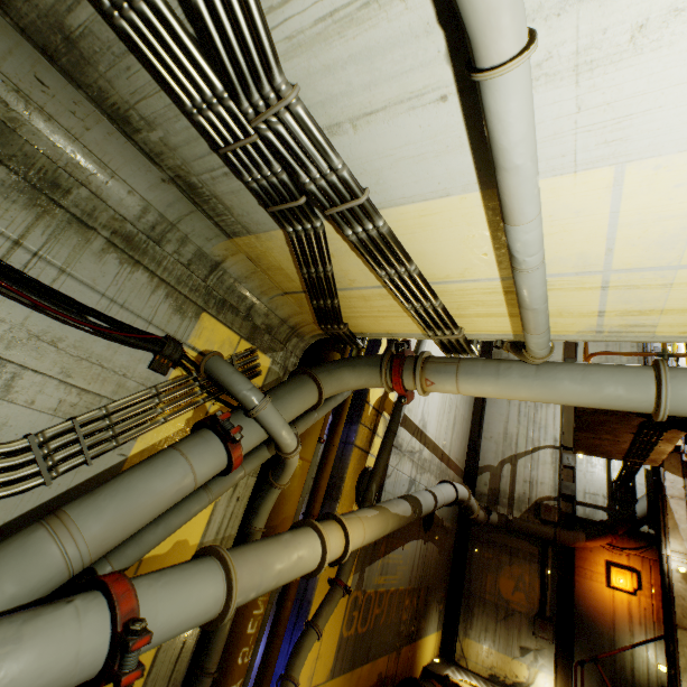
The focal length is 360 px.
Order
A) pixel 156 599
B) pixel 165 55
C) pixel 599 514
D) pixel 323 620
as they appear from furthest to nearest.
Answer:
1. pixel 599 514
2. pixel 323 620
3. pixel 156 599
4. pixel 165 55

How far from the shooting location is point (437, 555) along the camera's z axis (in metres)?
12.1

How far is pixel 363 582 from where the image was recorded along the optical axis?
305 inches

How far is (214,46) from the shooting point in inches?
80.9

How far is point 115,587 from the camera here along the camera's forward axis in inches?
98.5

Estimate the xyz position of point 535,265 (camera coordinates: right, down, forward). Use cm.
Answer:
(147, -60, 272)

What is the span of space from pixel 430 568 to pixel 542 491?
530 cm

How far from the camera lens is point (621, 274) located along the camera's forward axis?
289 centimetres

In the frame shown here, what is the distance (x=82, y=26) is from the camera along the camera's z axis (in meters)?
2.33

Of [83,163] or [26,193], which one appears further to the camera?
[83,163]

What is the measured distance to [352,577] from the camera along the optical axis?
24.1 feet

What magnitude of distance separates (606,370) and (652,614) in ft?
40.0

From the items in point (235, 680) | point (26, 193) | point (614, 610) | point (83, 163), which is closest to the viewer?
point (26, 193)

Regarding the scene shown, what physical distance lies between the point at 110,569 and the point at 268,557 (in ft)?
4.46

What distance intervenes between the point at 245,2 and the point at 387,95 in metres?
0.87

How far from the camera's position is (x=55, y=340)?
3.07 meters

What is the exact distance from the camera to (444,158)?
2.43 m

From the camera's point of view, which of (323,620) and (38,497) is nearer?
(38,497)

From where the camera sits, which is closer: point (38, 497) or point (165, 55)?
point (165, 55)

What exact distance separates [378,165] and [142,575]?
3.60 m

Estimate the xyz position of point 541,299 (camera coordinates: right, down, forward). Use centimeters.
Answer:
(172, -38, 308)

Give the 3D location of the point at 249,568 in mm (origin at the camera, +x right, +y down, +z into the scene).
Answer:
(-878, 2105, 3396)

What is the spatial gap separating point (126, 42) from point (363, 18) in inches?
63.7
